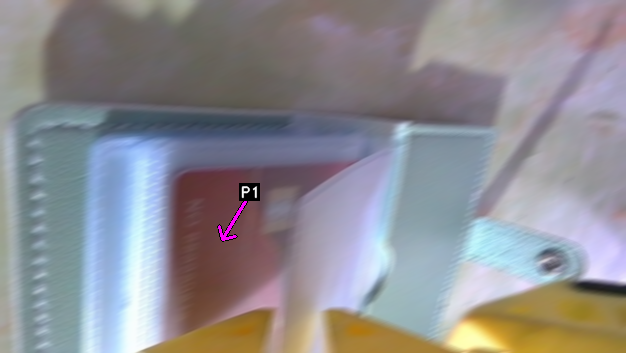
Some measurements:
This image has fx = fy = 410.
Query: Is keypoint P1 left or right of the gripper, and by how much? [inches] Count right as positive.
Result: -0.6
